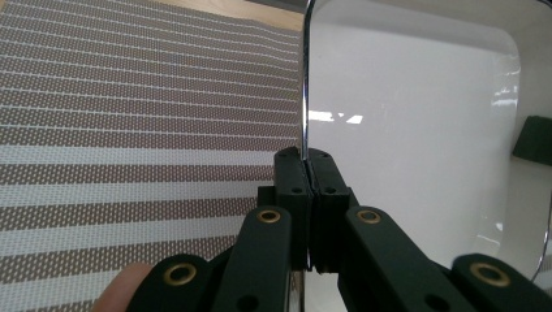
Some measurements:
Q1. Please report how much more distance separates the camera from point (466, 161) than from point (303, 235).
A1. Just about 81 mm.

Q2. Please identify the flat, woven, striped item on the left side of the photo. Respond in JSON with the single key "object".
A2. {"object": "mat"}

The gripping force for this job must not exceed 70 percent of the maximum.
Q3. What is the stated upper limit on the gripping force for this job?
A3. The gripping force is limited to 70 percent of the maximum.

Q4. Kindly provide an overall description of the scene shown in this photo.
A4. A black gripper with brass-coloured fittings is closed around the rim of a glossy white tray-like container on the right. A woven mat with brown and white stripes covers most of the left side, with a wooden surface visible beyond it. A fingertip can be seen near the lower left edge.

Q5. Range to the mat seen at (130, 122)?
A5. Depth: 176 mm.

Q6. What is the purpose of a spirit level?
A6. A spirit level is used to check whether a surface is horizontal or vertical.

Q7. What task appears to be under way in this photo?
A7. The gripper appears to be grasping the edge of a white tray, possibly in order to move it.

